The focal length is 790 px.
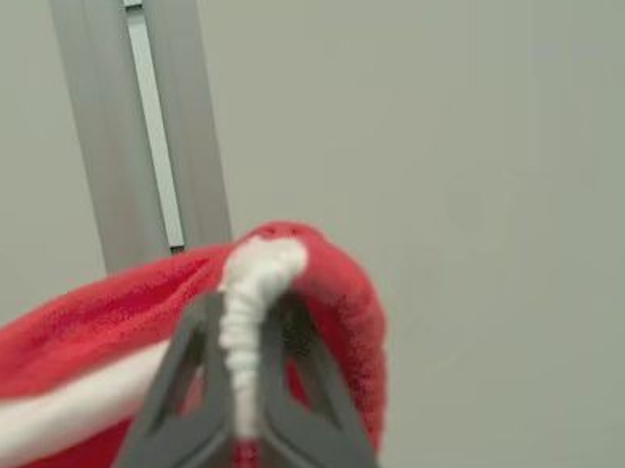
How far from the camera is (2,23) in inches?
17.19

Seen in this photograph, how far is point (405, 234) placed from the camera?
1.467ft

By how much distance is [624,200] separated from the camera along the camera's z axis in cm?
42.9

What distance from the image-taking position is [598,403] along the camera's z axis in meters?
0.46

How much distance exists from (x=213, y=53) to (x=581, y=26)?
0.620 ft

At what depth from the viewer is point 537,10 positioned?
41.3cm

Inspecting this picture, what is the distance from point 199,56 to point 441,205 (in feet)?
0.51

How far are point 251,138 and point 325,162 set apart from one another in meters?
0.04

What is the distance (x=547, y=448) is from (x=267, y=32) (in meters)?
0.28

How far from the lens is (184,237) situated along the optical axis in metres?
0.46

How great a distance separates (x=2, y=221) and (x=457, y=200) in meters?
0.27

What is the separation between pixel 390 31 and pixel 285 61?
5.8 cm

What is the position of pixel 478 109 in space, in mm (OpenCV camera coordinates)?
(86, -65, 427)

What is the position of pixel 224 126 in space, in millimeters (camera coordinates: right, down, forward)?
(-49, -60, 445)

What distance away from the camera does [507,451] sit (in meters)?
0.47

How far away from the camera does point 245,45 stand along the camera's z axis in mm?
433

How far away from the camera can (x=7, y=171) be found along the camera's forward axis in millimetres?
455

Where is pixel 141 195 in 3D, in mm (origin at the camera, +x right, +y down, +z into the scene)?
(-100, -22, 457)
